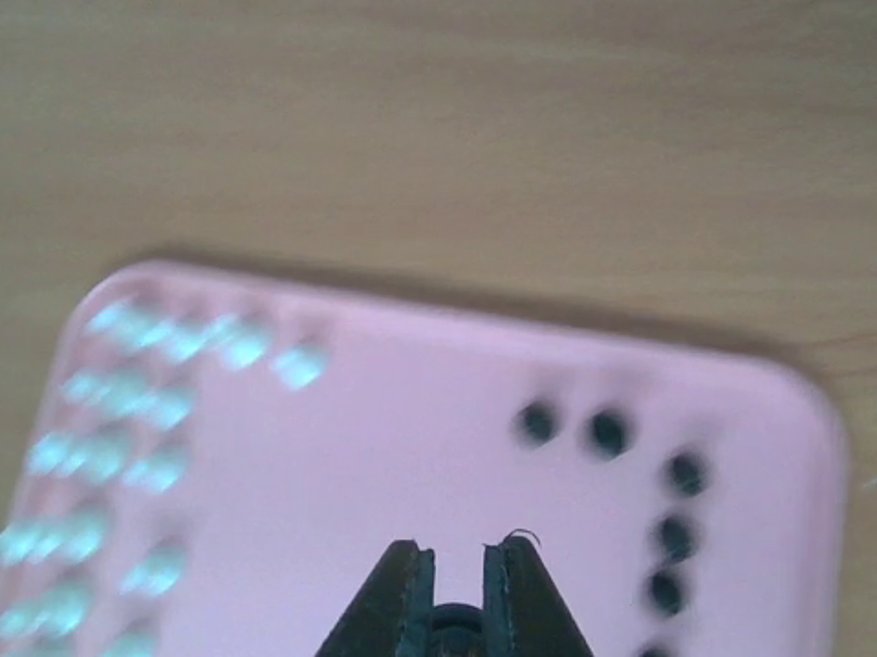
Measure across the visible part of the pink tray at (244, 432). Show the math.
Actual size: about 32.5 cm
Edges: (11, 514), (843, 514)
Size in the image = 843 - 11 = 832 px
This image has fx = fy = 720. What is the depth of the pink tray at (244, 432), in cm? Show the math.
Distance from the camera = focal length * actual size / size in the image = 720 * 32.5 / 832 = 28.1 cm
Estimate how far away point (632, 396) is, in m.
0.28
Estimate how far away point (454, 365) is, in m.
0.29
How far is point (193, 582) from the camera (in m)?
0.28
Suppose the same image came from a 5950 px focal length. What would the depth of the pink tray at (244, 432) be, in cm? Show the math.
Distance from the camera = focal length * actual size / size in the image = 5950 * 32.5 / 832 = 232.4 cm
